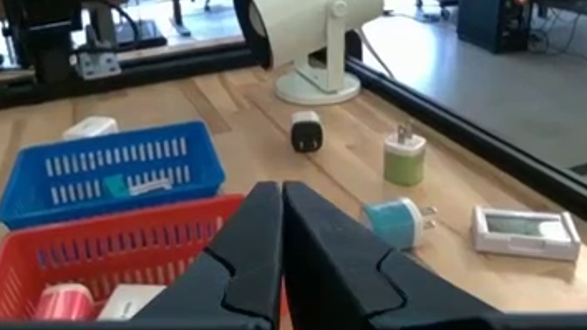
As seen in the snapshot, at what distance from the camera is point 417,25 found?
3897 millimetres

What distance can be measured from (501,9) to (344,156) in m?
3.040

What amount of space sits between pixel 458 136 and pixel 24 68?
58.0cm

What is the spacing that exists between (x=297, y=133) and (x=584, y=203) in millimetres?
235

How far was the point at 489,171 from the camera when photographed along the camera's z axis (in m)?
0.487

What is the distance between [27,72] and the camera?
2.357 feet

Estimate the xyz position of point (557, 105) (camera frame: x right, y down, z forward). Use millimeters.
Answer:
(1204, -280, 2594)

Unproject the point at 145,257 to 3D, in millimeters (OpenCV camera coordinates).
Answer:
(-95, 59, 344)

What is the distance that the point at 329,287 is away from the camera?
75 mm

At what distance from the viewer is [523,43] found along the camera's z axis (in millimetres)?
3319

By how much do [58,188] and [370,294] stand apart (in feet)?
1.407

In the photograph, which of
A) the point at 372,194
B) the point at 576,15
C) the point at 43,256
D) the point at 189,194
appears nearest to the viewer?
the point at 43,256

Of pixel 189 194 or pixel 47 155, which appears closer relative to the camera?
pixel 189 194

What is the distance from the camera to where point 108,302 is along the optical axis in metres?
0.312

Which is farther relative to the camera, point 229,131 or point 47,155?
point 229,131

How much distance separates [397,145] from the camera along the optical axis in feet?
1.507

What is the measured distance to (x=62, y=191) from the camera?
0.444m

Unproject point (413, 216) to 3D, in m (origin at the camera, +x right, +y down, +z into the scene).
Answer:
(0.080, 0.034, 0.380)

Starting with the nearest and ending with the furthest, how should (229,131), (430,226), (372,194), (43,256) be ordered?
1. (43,256)
2. (430,226)
3. (372,194)
4. (229,131)

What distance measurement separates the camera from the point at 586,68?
9.833 feet

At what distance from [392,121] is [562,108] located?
227.3 centimetres

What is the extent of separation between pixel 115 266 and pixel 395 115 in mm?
360

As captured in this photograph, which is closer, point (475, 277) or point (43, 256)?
point (43, 256)
